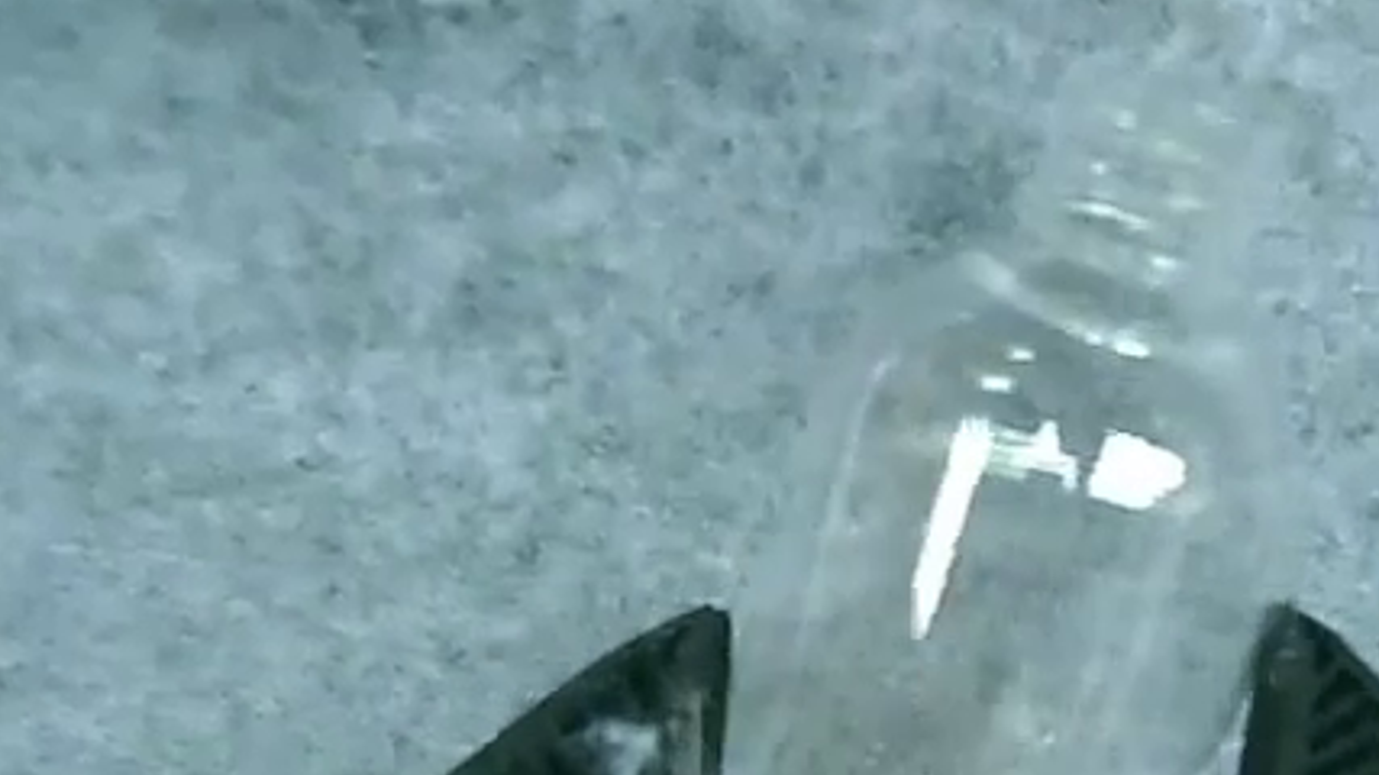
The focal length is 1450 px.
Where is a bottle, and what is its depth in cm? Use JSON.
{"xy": [999, 624], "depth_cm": 13.9}
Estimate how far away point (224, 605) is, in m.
0.148
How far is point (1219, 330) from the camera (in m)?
0.132
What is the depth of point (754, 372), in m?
0.137
